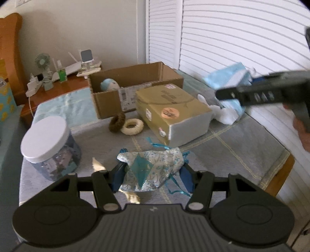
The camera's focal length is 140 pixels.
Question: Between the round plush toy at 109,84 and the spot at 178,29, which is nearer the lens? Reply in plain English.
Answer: That would be the round plush toy at 109,84.

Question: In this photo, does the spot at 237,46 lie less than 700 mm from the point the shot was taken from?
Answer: Yep.

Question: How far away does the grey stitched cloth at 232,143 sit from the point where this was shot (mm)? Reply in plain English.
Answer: Depth: 260 mm.

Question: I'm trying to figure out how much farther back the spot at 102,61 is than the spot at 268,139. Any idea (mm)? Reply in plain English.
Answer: It's 614 mm farther away.

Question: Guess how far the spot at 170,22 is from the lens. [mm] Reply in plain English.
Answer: That's 564 mm.

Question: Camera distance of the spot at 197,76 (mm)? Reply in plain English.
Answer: I'd estimate 511 mm.

